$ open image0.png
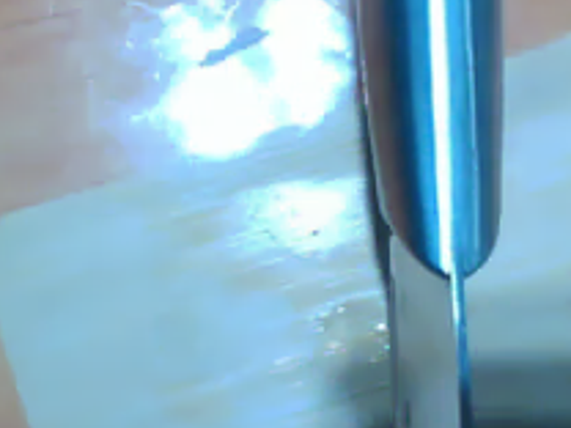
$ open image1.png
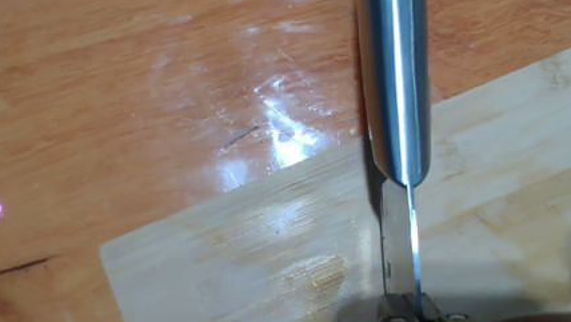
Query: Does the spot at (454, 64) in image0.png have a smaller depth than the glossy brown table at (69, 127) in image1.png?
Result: Yes.
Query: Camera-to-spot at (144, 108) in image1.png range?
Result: About 31.5 centimeters.
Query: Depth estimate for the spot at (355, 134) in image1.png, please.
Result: About 30.3 centimeters.
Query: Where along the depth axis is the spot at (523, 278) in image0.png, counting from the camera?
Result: About 30.8 centimeters.
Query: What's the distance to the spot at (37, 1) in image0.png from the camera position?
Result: About 33.0 centimeters.
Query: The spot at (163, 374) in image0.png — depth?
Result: About 31.1 centimeters.
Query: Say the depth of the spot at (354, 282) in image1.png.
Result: About 27.9 centimeters.
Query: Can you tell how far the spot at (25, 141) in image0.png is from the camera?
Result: About 32.9 centimeters.
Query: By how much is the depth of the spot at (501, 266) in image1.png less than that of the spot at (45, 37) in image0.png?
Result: 5.6 centimeters.
